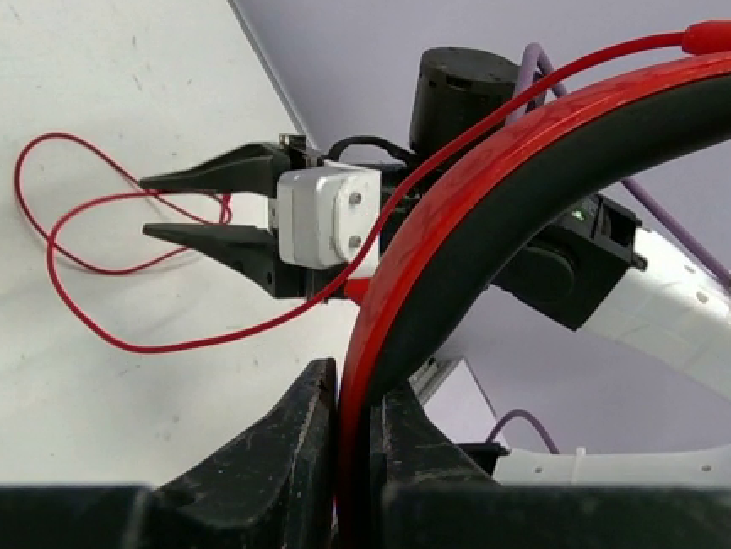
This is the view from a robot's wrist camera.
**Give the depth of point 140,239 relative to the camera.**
53.0 cm

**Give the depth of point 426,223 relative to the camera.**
11.3 cm

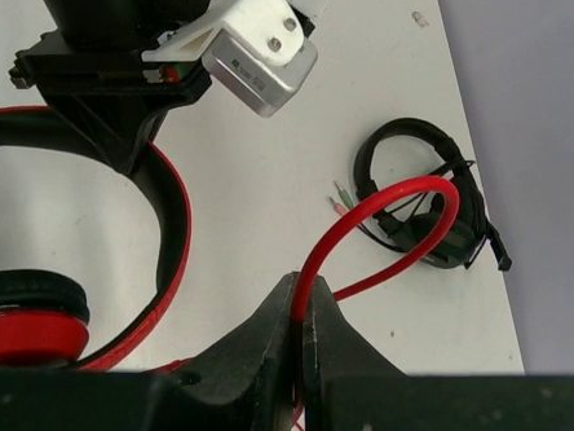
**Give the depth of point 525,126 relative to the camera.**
67.1 cm

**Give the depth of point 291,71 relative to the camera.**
23.2 cm

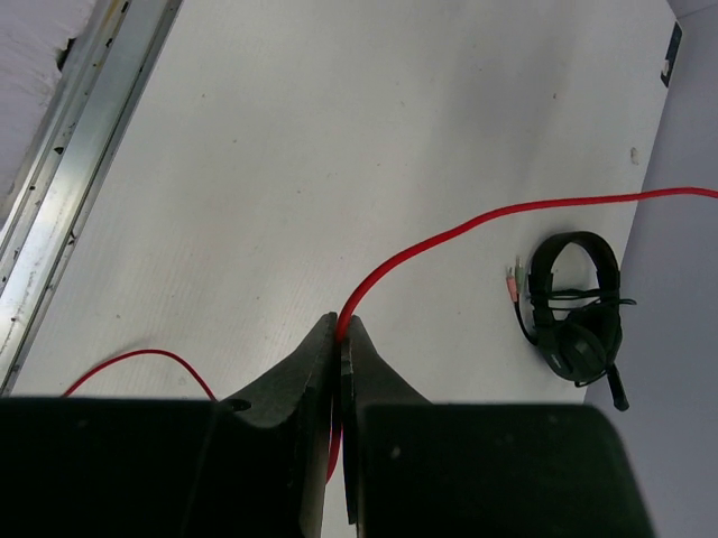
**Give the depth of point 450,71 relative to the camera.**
45.9 cm

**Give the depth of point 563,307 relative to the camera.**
61.0 cm

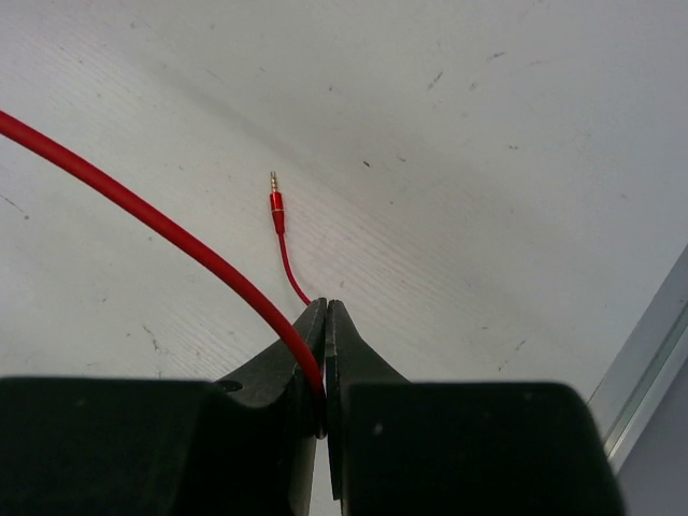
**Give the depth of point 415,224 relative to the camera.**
25.3 cm

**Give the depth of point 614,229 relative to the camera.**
26.0 cm

